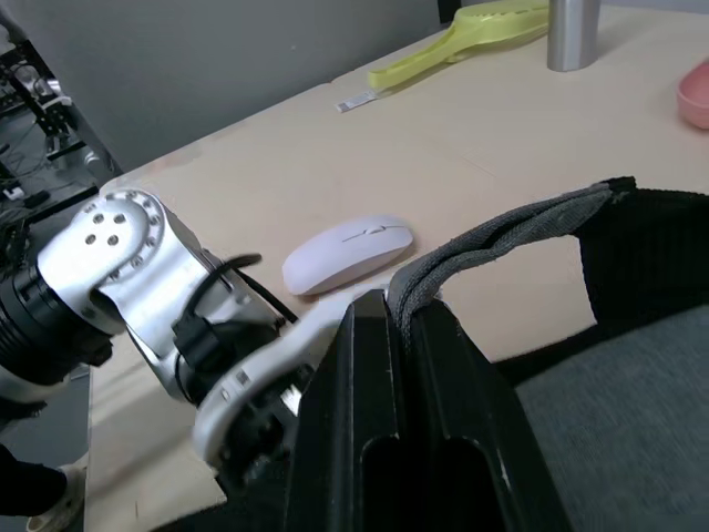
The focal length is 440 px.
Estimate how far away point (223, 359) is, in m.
0.17
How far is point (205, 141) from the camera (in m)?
0.64
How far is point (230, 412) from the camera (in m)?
0.16
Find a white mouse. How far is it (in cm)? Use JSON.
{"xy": [350, 249], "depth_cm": 34.0}
